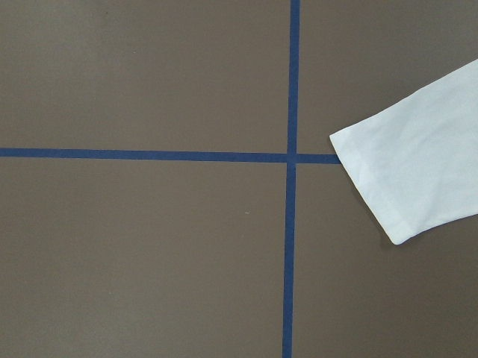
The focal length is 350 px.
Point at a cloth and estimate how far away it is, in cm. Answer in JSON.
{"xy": [408, 158], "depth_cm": 35.2}
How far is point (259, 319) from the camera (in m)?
0.363
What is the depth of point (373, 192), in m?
0.354
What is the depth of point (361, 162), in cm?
35.6
